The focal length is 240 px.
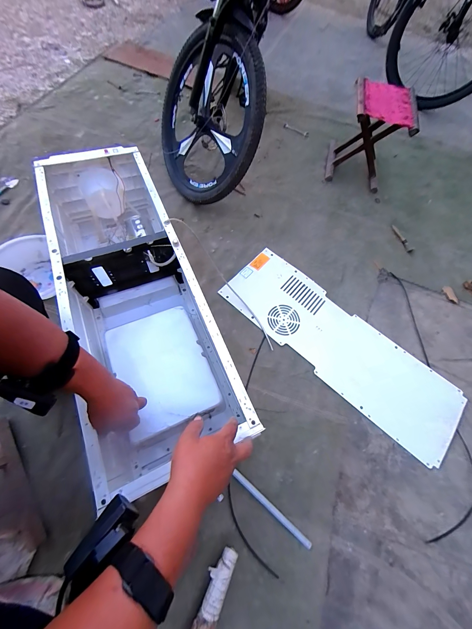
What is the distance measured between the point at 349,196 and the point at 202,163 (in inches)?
28.53

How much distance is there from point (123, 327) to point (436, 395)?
98.9cm

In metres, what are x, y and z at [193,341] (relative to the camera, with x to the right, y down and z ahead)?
(-0.114, 0.073, 0.649)

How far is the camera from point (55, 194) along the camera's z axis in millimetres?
806

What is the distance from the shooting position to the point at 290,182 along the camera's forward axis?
3.828 feet

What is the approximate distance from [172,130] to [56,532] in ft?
4.517

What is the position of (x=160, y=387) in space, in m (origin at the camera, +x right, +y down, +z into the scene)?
(-0.182, 0.176, 0.593)

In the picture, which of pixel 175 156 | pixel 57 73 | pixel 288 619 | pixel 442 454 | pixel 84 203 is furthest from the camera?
pixel 57 73

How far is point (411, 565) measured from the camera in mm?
609

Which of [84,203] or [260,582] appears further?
[84,203]

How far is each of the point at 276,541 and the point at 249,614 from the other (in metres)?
0.144

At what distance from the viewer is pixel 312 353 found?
32.66 inches

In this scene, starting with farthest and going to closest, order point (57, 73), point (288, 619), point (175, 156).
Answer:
1. point (57, 73)
2. point (175, 156)
3. point (288, 619)

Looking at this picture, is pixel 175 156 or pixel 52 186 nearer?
pixel 52 186

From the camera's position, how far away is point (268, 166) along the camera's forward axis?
1173 millimetres

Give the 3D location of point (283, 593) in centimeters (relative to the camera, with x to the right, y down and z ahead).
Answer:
(11.1, 65.4, 57.2)

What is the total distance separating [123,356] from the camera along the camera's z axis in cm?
61.9

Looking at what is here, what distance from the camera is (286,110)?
1.340m

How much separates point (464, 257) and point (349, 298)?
60.5 cm

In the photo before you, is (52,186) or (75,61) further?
(75,61)

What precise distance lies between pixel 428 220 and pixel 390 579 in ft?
4.299

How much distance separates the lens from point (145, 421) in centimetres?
54.0

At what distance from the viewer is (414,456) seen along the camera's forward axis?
0.722m
